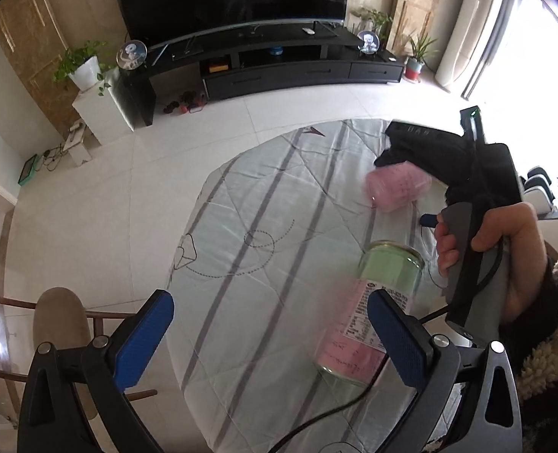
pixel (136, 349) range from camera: 6.8 centimeters.
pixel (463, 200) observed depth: 14.3 centimeters.
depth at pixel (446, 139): 14.1 centimeters.
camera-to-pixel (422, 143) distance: 15.7 centimeters.
